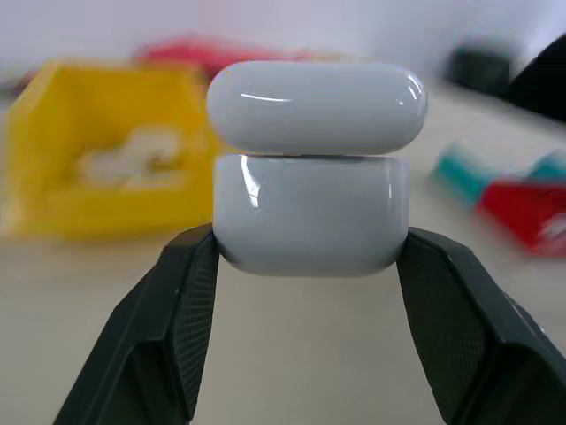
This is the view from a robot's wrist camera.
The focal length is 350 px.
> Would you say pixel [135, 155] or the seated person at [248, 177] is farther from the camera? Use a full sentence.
I don't see the seated person anywhere in the frame.
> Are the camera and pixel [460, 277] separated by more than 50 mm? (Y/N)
Y
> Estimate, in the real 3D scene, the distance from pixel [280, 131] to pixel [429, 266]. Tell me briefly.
Straight-line distance, pixel [280, 131] to pixel [429, 266]: 46 mm.
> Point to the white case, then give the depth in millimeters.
[309, 189], 85 mm
